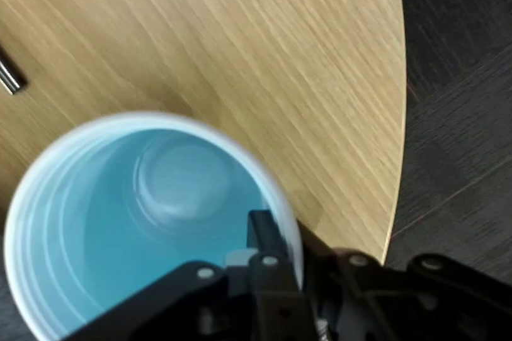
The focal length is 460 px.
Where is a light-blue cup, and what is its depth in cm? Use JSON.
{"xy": [143, 188], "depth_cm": 24.6}
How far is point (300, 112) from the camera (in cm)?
27.5
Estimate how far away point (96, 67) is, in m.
0.269
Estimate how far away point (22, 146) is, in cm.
28.5
